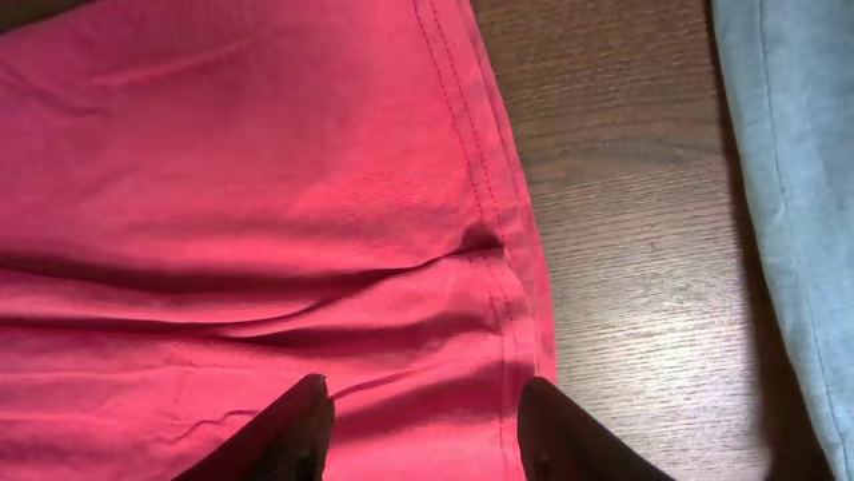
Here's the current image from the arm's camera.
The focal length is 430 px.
Operator: If the photo were flipped horizontally, which side would the grey-blue garment located at <783, 38> be on, right or left?
a: right
b: left
Robot: b: left
Operator: Imagine arms parked at each side of the frame. Which arm, left or right, would need to stretch more to reach the salmon-pink garment located at <268, 231>?
a: right
b: left
Robot: a: right
Operator: When the grey-blue garment located at <783, 38> is dragged toward the photo's centre, which side of it trails, left or right?
a: right
b: left
Robot: a: right
